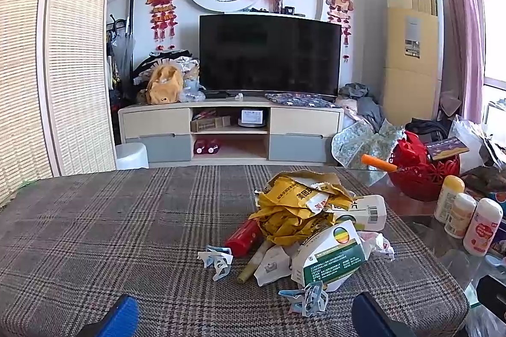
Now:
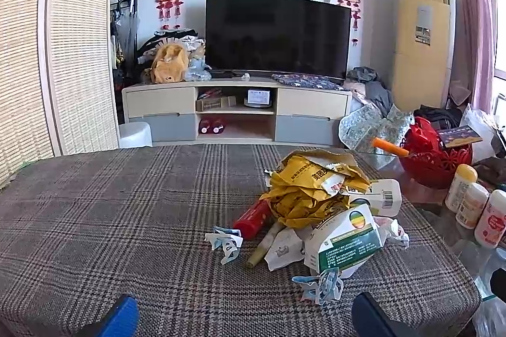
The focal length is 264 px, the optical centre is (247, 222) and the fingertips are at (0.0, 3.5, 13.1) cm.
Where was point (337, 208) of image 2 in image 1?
[323, 225]
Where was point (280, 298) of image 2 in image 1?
[269, 311]
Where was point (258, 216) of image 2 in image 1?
[248, 235]
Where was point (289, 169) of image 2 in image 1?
[276, 190]
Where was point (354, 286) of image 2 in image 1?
[340, 298]
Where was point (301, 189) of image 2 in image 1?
[286, 208]
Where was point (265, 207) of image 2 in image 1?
[254, 226]
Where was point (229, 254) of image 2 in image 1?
[220, 271]
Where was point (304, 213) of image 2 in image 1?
[291, 231]
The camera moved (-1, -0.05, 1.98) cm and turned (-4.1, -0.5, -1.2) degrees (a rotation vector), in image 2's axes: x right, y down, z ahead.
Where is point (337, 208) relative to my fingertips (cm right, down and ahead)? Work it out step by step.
Same point in image 1: (323, 225)
Lens distortion: too large to triangulate
Estimated depth ≈ 31.0 cm
Right of the camera ≈ 11.1 cm
Down from the camera ≈ -1.7 cm
From the fingertips = (right, down, depth) − fingertips = (11.1, -1.7, 31.0) − (0.0, 3.5, 13.1) = (11.1, -5.2, 17.9) cm
Between the fingers? no
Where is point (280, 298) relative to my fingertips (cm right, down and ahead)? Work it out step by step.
Same point in image 1: (269, 311)
Lens distortion: small
With the camera's turn undone = (269, 311) rotated by (4.1, 0.5, 1.2) degrees = (269, 291)
Parallax in x = 269 − 280 = -11 px
Pixels from centre = 269 − 247 = 22 px
Depth = (focal length × move right − pixels from centre × move ahead) / parallax = (264 × (-1) − 22 × 1.98) / (-11) = (-264 − 43.56) / (-11) = -307.56 / (-11) = 28.0 cm
Right of the camera ≈ 3.7 cm
Down from the camera ≈ 8.4 cm
From the fingertips = (right, down, depth) − fingertips = (3.7, 8.4, 28.0) − (0.0, 3.5, 13.1) = (3.7, 4.9, 14.9) cm
Between the fingers? no
